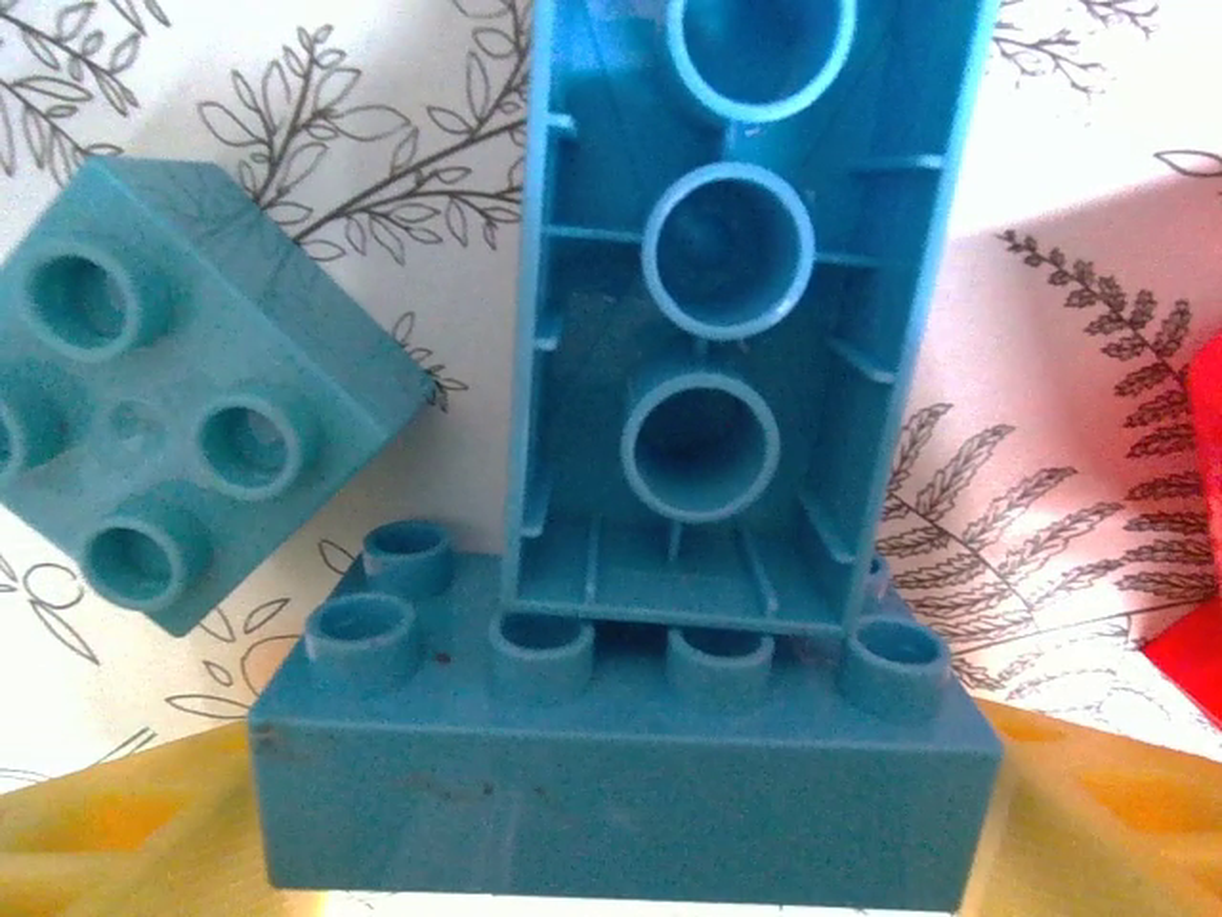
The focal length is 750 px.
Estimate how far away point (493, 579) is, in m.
0.09
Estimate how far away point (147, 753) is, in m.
0.08
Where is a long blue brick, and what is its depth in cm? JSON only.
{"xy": [621, 765], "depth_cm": 6.3}
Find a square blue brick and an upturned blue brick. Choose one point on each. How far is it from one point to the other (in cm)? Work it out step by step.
Square blue brick: at (172, 402), depth ~ 6.3 cm
Upturned blue brick: at (736, 306), depth ~ 6.6 cm
Difference across the image ~ 4.9 cm
Depth difference = 6.6 - 6.3 = 0.3 cm
Straight-line distance = sqrt(difference across the image**2 + depth difference**2) = sqrt(4.9**2 + 0.3**2) = 4.9 cm
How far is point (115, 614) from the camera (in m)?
0.09
